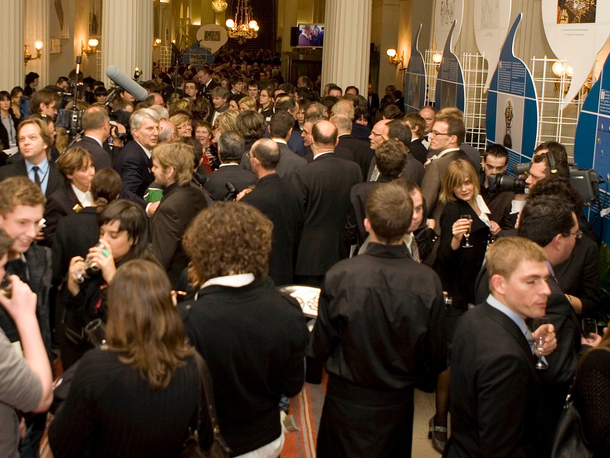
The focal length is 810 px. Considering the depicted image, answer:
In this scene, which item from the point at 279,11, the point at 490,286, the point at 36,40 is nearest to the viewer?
the point at 490,286

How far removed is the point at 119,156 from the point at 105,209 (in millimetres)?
2550

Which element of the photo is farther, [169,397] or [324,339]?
[324,339]

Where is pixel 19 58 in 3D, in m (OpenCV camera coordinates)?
(-4.50, -2.69, 12.32)

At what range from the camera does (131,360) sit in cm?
231

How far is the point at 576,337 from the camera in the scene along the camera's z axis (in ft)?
10.8

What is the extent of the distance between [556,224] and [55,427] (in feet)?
7.74

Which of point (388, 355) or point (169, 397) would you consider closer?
point (169, 397)

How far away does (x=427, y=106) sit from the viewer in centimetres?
976

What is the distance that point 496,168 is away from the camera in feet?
19.2

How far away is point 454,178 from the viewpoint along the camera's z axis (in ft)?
16.3

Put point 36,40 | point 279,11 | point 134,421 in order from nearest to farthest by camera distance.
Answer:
point 134,421 < point 36,40 < point 279,11

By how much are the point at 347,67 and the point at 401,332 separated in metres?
9.99

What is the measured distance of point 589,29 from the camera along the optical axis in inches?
279

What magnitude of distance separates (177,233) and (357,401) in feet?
4.94

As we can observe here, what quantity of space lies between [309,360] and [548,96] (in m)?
7.04

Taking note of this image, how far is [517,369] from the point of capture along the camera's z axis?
273 cm

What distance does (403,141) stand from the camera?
6654 millimetres

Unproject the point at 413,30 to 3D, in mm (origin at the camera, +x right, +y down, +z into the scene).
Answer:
(2597, -4793, 19633)

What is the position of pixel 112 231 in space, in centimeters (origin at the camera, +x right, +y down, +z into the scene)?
(-84, 1, 346)

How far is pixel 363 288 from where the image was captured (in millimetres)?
3248

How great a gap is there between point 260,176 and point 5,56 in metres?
8.52

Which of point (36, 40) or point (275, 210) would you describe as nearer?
point (275, 210)
